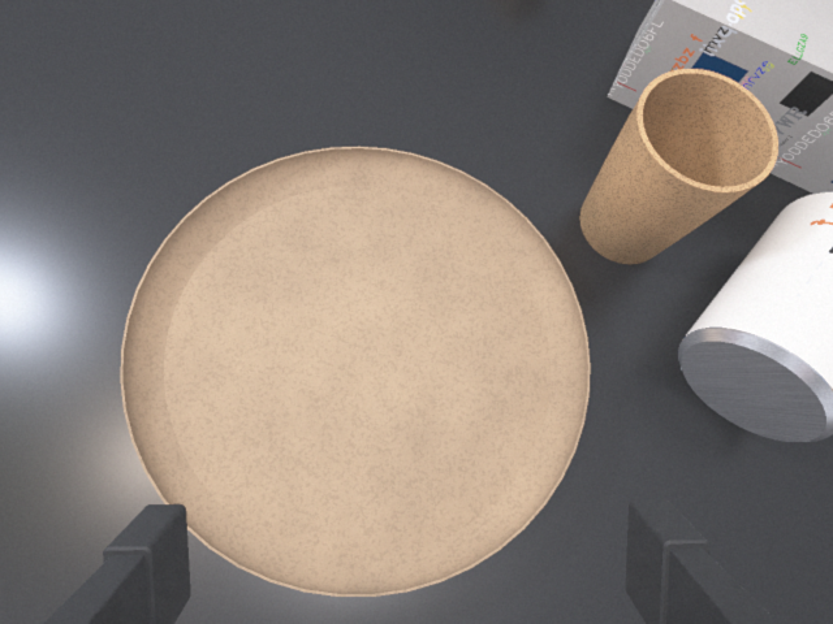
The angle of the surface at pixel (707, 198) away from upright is 3 deg.
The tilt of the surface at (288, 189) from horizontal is 29 deg.
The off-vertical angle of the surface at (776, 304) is 54 deg.
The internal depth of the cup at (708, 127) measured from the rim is 83 millimetres.
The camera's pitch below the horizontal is 69 deg.
